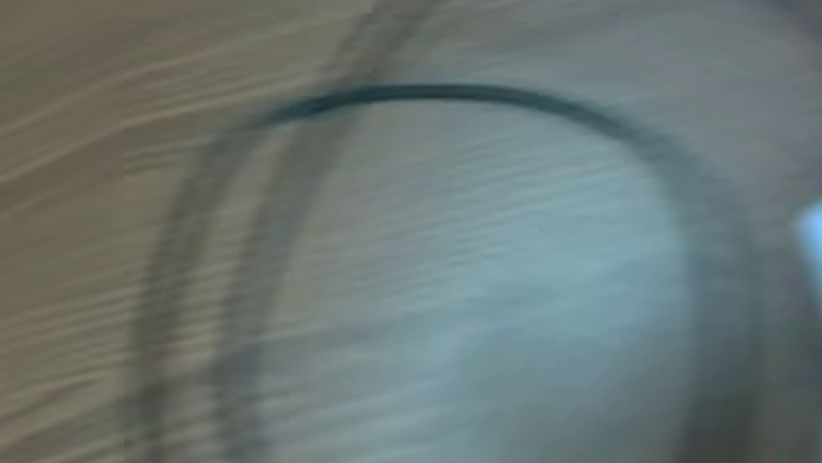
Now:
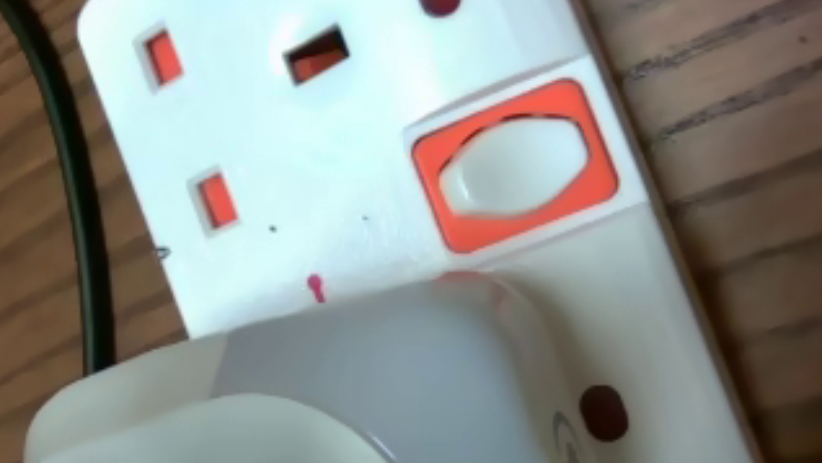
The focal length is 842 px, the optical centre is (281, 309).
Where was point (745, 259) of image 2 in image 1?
out of view
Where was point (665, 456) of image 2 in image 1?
out of view
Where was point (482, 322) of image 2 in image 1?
out of view
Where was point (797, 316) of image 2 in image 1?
out of view
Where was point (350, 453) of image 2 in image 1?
out of view
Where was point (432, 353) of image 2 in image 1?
out of view
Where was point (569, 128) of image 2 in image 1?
out of view
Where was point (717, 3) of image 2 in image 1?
out of view
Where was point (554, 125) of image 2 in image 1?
out of view
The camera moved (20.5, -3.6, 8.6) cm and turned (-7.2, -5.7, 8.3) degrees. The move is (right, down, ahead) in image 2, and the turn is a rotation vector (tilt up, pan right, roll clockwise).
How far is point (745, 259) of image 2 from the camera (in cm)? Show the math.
In image 1: out of view, so can't triangulate
Estimated depth ≈ 11.2 cm
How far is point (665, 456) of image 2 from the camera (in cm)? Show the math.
In image 1: out of view, so can't triangulate
Estimated depth ≈ 9.9 cm
